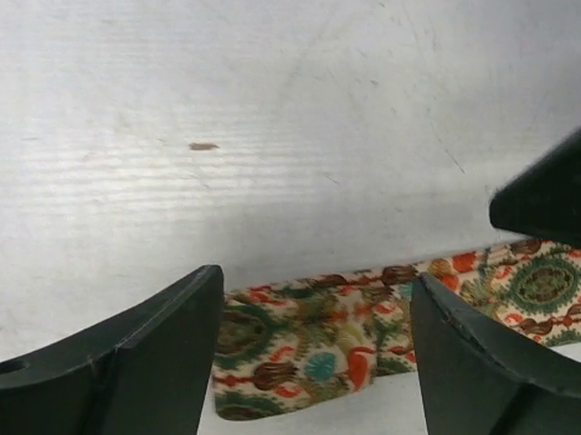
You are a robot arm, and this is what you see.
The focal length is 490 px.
I need the approach-axis distance from the fingertips to the fabric located at (302, 342). -> 1.1 centimeters
Sideways, where's the fabric located at (302, 342) compared to the fingertips? -> 0.8 centimeters to the left
